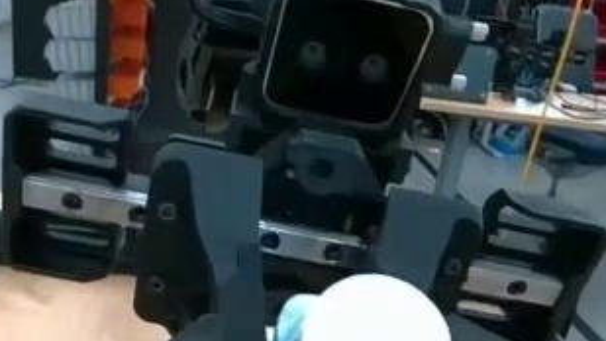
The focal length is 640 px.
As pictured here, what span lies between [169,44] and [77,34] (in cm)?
231.0

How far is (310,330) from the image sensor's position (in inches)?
3.44

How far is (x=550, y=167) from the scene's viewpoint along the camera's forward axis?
3149mm

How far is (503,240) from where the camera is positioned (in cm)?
20.4

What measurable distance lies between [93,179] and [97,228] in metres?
0.018

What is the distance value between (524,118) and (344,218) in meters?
2.159

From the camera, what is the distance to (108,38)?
2.545m

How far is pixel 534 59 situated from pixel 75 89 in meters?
1.889

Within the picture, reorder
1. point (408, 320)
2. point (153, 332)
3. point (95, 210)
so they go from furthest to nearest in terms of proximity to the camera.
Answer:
point (153, 332)
point (95, 210)
point (408, 320)

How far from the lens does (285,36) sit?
18.5 cm

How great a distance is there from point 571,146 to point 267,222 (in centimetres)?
312.5

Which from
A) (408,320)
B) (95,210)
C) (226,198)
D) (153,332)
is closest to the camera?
(408,320)

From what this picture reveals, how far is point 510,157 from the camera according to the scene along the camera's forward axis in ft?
14.233

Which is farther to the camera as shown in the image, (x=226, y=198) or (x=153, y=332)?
(x=153, y=332)

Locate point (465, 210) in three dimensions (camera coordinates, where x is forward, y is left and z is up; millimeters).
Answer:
(179, -45, -12)

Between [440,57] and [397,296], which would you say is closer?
[397,296]

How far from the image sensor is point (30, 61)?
13.592 ft

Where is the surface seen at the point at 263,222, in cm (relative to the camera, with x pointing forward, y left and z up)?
(19.6, 1.3, -1.6)

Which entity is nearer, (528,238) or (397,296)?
(397,296)

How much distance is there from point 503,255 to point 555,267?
1.7 cm

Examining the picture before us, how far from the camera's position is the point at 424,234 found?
0.568 feet

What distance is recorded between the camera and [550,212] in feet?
0.649

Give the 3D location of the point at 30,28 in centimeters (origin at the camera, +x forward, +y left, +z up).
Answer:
(410.2, 177.6, 91.9)
